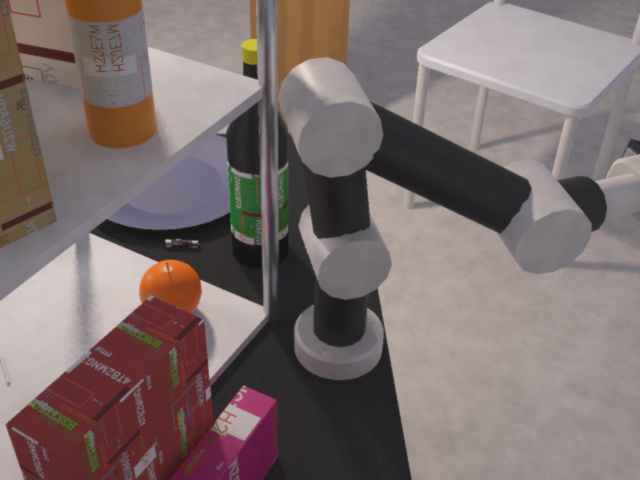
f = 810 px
From the camera, how far is the box at (x=122, y=403)? (Unit: centimetres)
61.9 centimeters.
From the camera, how far is the battery at (x=182, y=243)? (Unit: centimetres)
109.6 centimeters.
From the camera, how far is the surface at (x=599, y=28)? (Unit: centimetres)
317.2 centimeters.
From the camera, how far is the surface at (x=584, y=19)? (Unit: centimetres)
323.5 centimeters.
From the camera, how far is the surface at (x=69, y=435)? (Unit: centimetres)
59.0 centimeters.
From the camera, how far is the surface at (x=117, y=213)? (Unit: centimetres)
113.6 centimeters.
